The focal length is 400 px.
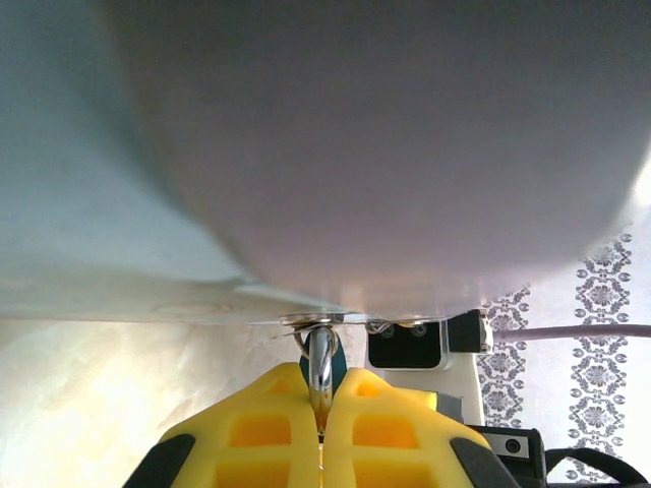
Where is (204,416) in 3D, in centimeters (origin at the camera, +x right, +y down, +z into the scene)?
(-2.0, 3.0, 7.0)

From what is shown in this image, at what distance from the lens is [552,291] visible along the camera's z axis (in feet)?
2.017

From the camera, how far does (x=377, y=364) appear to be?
0.215 metres

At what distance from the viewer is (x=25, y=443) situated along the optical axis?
94 mm

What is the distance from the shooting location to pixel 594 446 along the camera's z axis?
1.903 feet

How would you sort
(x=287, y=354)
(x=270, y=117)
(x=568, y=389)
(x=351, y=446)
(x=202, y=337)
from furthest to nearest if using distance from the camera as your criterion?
(x=568, y=389)
(x=287, y=354)
(x=202, y=337)
(x=351, y=446)
(x=270, y=117)

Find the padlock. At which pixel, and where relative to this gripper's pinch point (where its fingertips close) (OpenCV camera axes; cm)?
(321,361), offset (0.0, -1.2, -1.5)

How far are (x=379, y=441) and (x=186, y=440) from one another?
3.4cm

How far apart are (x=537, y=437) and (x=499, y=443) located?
1.6 centimetres

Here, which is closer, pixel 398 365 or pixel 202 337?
pixel 202 337

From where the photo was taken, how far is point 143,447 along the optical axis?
0.443ft

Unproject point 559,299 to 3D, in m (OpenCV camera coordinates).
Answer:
(0.371, 0.080, 0.611)

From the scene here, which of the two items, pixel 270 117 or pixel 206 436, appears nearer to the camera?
pixel 270 117

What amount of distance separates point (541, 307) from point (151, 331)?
63.1cm

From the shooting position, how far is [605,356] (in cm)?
58.6

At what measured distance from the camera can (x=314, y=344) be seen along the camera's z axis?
0.081 m

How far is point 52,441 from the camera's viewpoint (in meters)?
0.101

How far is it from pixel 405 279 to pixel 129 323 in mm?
97
